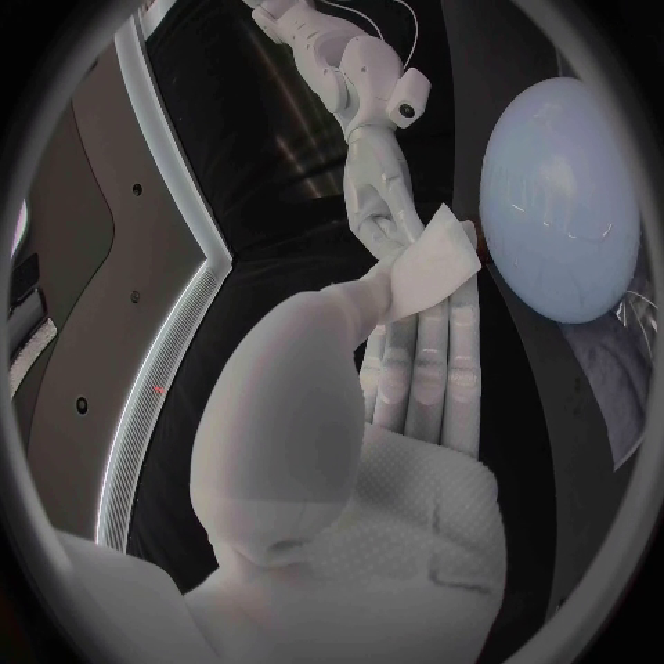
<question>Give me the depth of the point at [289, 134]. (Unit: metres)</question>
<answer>Close to 0.816 m.</answer>
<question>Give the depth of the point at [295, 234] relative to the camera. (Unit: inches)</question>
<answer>Somewhere near 47.3 in.</answer>
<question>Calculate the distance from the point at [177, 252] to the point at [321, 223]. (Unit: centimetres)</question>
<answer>Around 101.2 cm.</answer>
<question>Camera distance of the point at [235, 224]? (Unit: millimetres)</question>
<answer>1245 mm, roughly.</answer>
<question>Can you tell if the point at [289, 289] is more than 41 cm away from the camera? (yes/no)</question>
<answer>Yes.</answer>
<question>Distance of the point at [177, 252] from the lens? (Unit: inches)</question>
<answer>Depth: 38.3 in.</answer>
